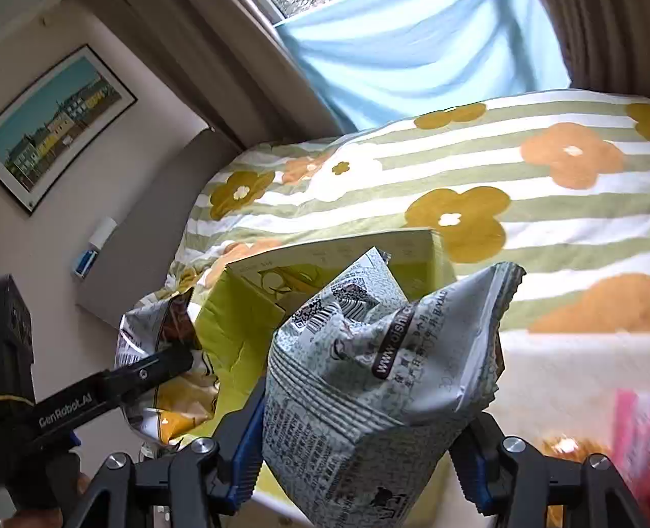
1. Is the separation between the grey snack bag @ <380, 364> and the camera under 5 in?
Yes
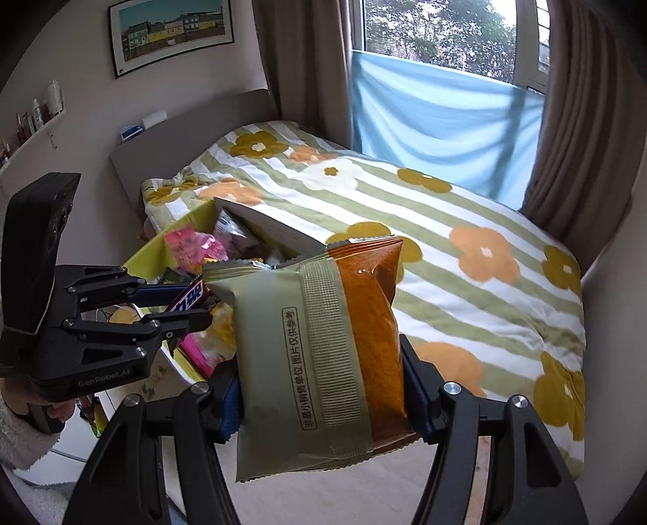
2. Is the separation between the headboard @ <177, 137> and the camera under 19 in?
No
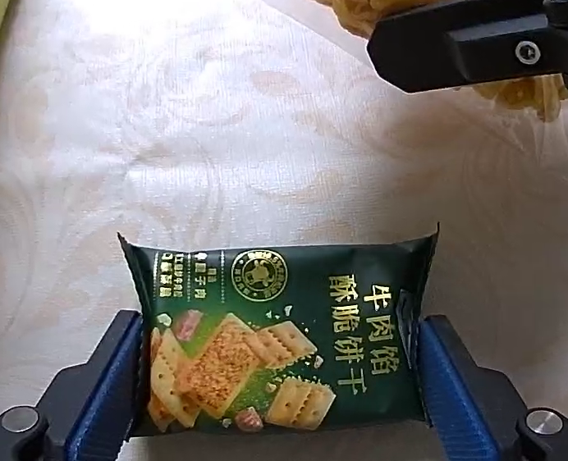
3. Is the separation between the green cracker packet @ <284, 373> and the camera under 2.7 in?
No
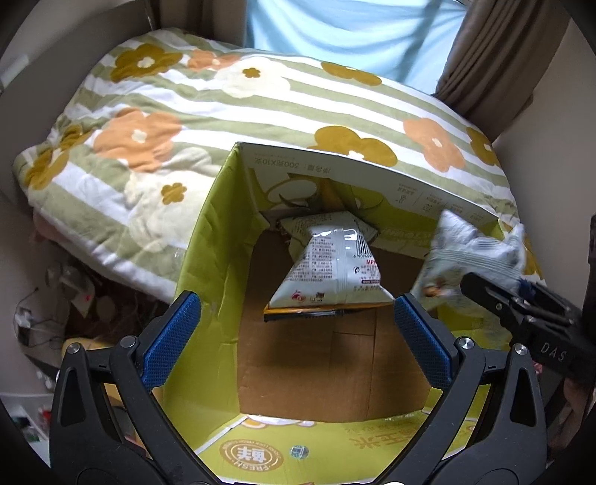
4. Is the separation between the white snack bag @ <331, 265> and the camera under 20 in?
Yes
